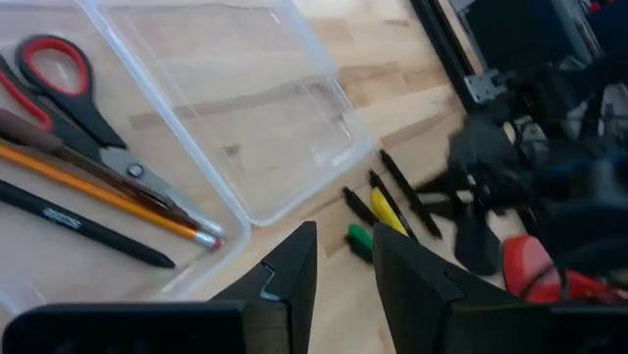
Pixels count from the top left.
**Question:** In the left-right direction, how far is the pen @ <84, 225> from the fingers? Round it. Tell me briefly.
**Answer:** Roughly 6 inches left.

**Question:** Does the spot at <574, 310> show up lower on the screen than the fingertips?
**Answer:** Yes.

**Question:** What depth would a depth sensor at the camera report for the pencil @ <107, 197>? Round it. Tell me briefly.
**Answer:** I'd say 8 inches.

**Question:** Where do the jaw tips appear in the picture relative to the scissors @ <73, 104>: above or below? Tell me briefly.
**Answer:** In the picture, the jaw tips are below the scissors @ <73, 104>.

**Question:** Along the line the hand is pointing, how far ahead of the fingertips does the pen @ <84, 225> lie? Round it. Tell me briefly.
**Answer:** 3 inches more.

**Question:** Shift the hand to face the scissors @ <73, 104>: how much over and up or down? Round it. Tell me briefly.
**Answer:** Go 7 inches left and 1 inch up.

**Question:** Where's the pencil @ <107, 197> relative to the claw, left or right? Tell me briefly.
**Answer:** left

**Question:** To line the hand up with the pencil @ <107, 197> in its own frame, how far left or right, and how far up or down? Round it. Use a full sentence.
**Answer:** It's 6 inches left and 1 inch down in the gripper's frame.

